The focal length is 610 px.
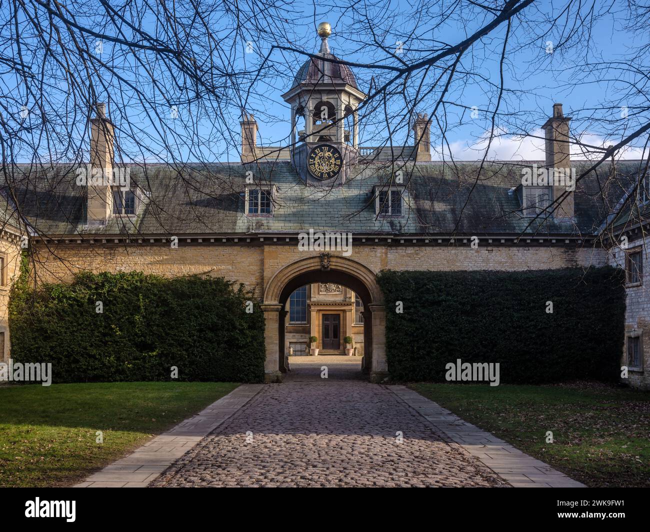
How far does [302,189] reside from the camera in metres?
24.7

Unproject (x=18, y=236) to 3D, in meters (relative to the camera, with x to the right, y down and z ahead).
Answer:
(-10.68, -1.04, 21.25)

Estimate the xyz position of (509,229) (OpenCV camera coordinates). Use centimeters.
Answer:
(708, -141, 2338)

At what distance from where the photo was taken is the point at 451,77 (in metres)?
5.88

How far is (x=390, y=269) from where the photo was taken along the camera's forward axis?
23078mm

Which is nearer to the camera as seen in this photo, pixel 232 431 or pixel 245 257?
pixel 232 431

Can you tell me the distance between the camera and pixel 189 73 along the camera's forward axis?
18.6 feet

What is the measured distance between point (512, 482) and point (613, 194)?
11.4 m

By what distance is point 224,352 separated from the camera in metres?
22.0

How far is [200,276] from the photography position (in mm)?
22797

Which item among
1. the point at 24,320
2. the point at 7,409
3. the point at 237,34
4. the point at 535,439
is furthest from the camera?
the point at 24,320

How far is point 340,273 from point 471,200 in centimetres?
618

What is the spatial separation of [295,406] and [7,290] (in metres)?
13.3

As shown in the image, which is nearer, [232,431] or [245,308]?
[232,431]

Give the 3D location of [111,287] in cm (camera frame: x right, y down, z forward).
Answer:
(-779, 78, 2230)

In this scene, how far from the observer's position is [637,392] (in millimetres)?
18875

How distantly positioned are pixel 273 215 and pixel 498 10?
1860cm

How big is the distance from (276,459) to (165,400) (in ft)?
25.8

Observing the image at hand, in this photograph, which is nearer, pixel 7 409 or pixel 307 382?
pixel 7 409

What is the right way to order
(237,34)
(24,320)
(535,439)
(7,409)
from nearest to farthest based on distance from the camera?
(237,34), (535,439), (7,409), (24,320)

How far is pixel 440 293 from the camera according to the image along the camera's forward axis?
72.5 ft

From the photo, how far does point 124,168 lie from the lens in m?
6.42

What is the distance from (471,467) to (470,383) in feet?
47.0
